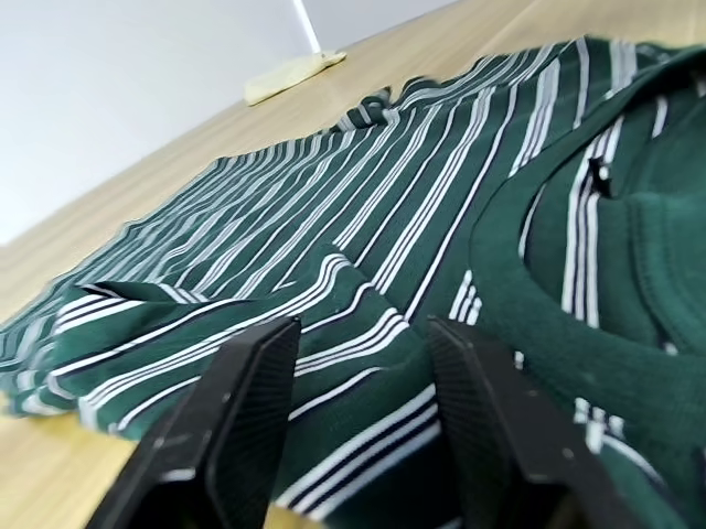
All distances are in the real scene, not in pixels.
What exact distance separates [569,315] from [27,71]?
2.586ft

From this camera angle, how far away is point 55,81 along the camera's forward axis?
532 mm

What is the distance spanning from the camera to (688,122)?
14.0cm

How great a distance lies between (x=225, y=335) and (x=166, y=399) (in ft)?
0.108

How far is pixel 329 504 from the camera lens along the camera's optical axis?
0.086 meters

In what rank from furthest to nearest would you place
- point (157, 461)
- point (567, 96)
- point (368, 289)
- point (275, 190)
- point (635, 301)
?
point (275, 190) > point (567, 96) > point (368, 289) > point (635, 301) > point (157, 461)

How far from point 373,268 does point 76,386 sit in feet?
0.452

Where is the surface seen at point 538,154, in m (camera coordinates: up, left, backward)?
(0.064, -0.088, -0.165)

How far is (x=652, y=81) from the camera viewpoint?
6.23 inches

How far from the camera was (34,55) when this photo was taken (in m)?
0.506

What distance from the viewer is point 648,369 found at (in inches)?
3.15

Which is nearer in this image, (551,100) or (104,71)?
(551,100)

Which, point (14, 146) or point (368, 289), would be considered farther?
point (14, 146)

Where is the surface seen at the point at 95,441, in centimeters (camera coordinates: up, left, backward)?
(-6.9, 11.7, -14.7)

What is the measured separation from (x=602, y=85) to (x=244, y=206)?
0.257 meters

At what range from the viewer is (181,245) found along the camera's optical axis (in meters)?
0.272

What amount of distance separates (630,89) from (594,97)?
0.025 meters

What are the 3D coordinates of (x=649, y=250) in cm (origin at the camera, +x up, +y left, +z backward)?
(1.1, -9.3, -10.7)

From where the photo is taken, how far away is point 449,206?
168 millimetres

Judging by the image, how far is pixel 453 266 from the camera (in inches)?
5.54

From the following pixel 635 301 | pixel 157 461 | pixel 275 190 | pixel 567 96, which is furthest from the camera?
pixel 275 190

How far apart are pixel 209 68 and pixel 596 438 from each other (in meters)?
0.868
